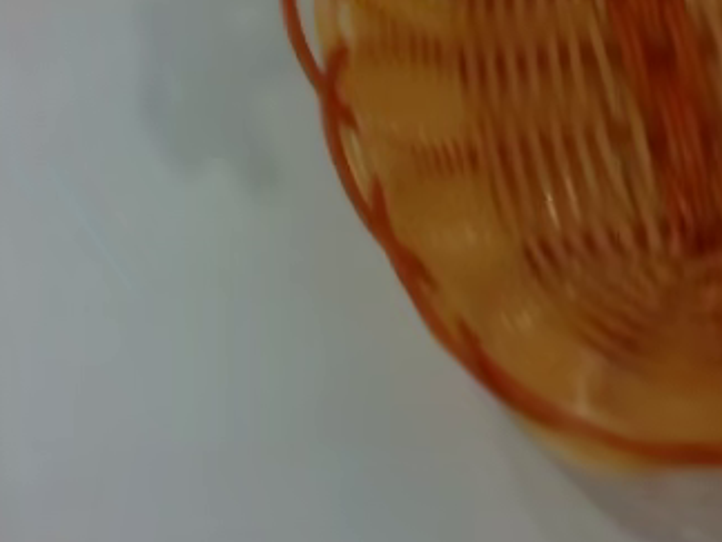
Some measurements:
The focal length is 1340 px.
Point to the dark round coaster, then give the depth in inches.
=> I can't tell, because I don't see any dark round coaster.
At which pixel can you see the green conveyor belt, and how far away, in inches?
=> I can't see the green conveyor belt here.
